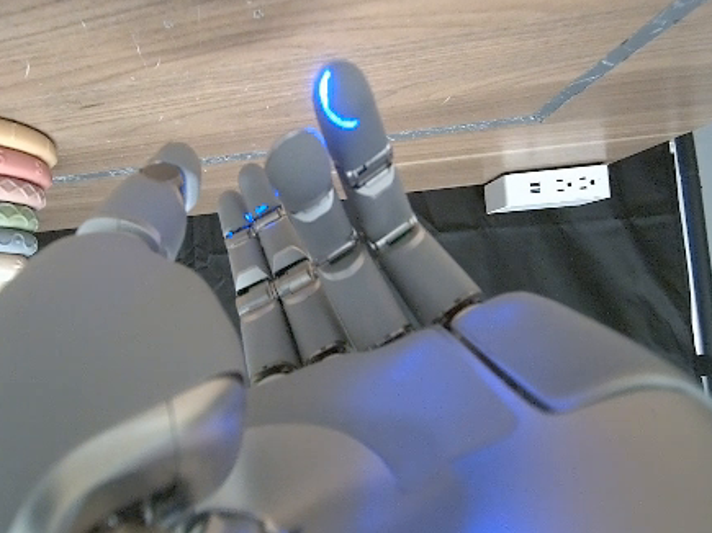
Report the depth value at the point at 637,296. (in centimetres) A rough figure will do. Say it as you would aloud.
=> sixty-five centimetres
What distance is the point at 403,102 from the camera at? (in centimetres) A rough figure will do. Say it as you would aloud.
=> twenty-nine centimetres
The point at 7,254 is how far from the camera? (in centimetres) A rough figure will do. Say it as you would aloud.
=> twenty-two centimetres
Please estimate how far the point at 396,89 lies from the point at 630,244. (in centimetres) A rough figure will do. Say it as you would aloud.
=> fifty-four centimetres
State how much farther from the camera the point at 630,244 is than the point at 2,144. (in centimetres) A rough figure will do. Say it as you would aloud.
=> forty-four centimetres
What is the distance between the camera and the point at 635,134? (in centimetres) A rough figure will do. Say it as you would aloud.
=> forty-eight centimetres
What's the distance to the point at 396,89 from the camera position? (in centimetres) A rough figure will do. Say it as you would aloud.
=> twenty-seven centimetres
